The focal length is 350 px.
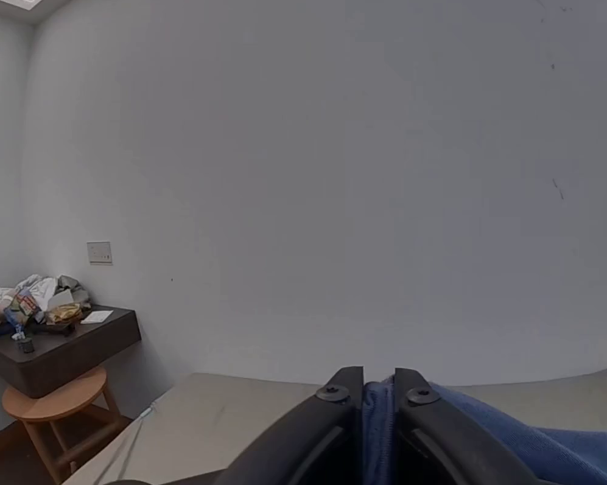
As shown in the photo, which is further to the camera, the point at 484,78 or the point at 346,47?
the point at 346,47

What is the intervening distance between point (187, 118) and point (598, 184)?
1.422 m

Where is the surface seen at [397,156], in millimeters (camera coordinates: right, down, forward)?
(273, -256, 978)

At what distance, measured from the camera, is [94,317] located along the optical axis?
1343 millimetres

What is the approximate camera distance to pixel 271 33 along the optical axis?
1.047 meters

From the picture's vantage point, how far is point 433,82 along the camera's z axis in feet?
2.978

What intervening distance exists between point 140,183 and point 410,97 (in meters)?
1.055

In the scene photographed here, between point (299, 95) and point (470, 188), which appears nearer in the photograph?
point (470, 188)

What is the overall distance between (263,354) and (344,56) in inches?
41.45

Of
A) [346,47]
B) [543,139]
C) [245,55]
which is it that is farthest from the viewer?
[245,55]

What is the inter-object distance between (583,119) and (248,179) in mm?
1106

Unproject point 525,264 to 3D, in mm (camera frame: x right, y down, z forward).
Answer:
(665, 77, 897)

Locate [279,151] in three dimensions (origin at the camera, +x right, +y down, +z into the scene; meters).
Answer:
(-0.082, -0.290, 1.095)

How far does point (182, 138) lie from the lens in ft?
3.973

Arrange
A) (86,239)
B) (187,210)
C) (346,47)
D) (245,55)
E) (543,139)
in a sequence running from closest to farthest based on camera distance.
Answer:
(543,139)
(346,47)
(245,55)
(187,210)
(86,239)

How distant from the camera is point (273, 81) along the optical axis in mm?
1068

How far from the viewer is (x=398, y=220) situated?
100.6 cm

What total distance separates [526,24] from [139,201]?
5.043 ft

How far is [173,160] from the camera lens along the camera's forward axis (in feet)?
4.054

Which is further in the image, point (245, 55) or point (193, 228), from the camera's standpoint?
point (193, 228)

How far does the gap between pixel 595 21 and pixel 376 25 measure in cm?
75.6

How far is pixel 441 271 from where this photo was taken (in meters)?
0.987

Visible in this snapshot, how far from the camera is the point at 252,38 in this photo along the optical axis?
3.514ft
